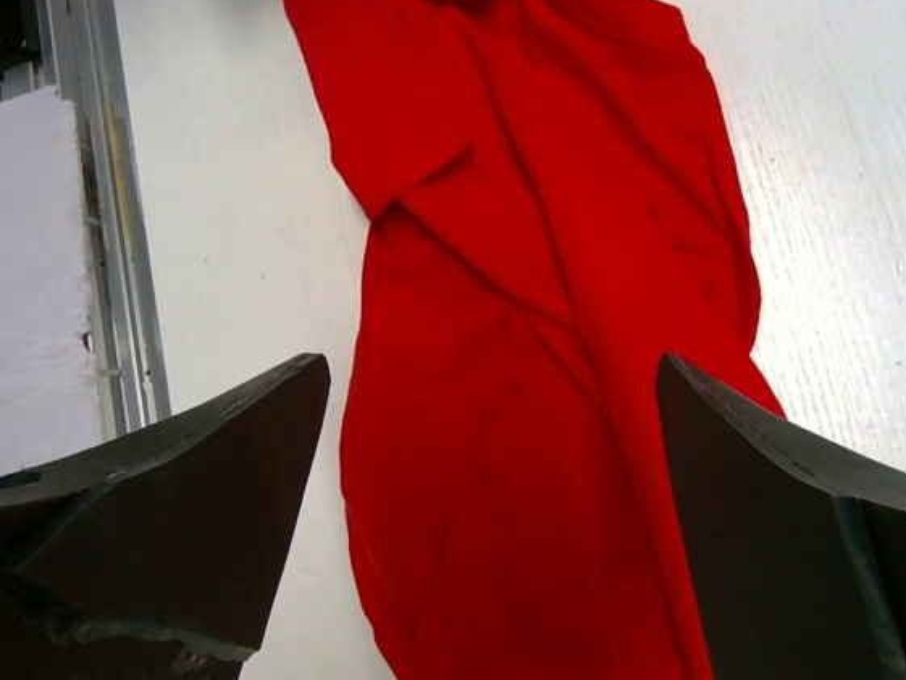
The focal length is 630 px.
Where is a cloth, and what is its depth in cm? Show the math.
Location: (528, 139)
Edge pixels: (363, 309), (748, 253)
Size in pixels = √((748 − 363)² + (309 − 253)²) = 389 px
Physical size ≈ 18.7 cm
Distance from the camera = focal length × physical size ÷ size in pixels = 630 × 18.7 ÷ 389 = 30.3 cm
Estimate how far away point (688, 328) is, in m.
0.283
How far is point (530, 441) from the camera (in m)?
0.294
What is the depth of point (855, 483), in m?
0.076
